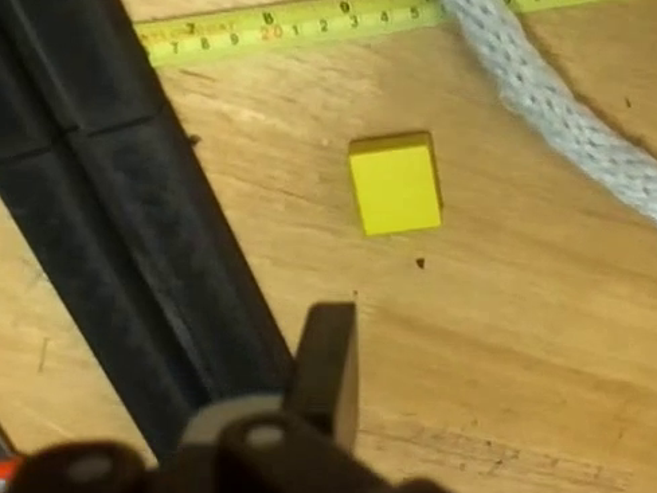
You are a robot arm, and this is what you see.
**Question:** 4.8 cm of clearance, enough for the block at [395, 186]?
(A) Yes
(B) No
**Answer:** A

**Question:** how far away is the rail at [46, 75] from the camera in this shot
(A) 16.9 cm
(B) 31.5 cm
**Answer:** B

**Question:** i need the depth for the block at [395, 186]
(A) 33.5 cm
(B) 20.1 cm
(C) 92.4 cm
(D) 55.6 cm
**Answer:** A

